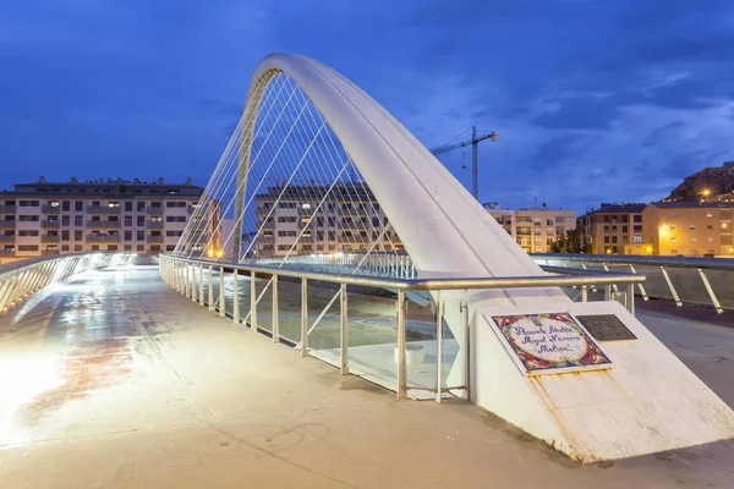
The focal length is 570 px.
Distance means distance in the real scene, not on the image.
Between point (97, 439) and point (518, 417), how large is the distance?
281cm

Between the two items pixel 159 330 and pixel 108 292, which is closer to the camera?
pixel 159 330

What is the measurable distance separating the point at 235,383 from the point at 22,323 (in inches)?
276

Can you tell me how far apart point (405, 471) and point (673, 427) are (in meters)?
1.92

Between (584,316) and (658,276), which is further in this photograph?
(658,276)

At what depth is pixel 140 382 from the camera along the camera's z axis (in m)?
5.43

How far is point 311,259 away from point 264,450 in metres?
24.6

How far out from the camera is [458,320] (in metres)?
4.72

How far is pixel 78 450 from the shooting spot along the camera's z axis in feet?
11.6

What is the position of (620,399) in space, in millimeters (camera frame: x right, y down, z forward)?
(1750, 1067, 3951)

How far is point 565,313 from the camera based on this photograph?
4.64 m

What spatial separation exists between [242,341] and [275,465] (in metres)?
4.73

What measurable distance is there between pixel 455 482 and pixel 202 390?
9.06 ft

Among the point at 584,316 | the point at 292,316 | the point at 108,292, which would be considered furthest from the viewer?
the point at 108,292

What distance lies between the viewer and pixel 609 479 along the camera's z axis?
10.3 feet

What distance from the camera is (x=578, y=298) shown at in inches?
228

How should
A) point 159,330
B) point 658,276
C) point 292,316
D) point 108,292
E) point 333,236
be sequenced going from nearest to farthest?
point 292,316 → point 159,330 → point 658,276 → point 108,292 → point 333,236

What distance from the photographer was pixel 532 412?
150 inches

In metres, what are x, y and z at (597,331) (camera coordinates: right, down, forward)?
(1.83, 0.69, 4.55)

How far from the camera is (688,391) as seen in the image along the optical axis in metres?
4.15

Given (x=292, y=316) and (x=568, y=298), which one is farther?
(x=292, y=316)

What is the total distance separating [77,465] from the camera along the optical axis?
10.8ft

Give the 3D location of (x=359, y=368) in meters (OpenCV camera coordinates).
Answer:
(-0.08, 1.23, 5.66)
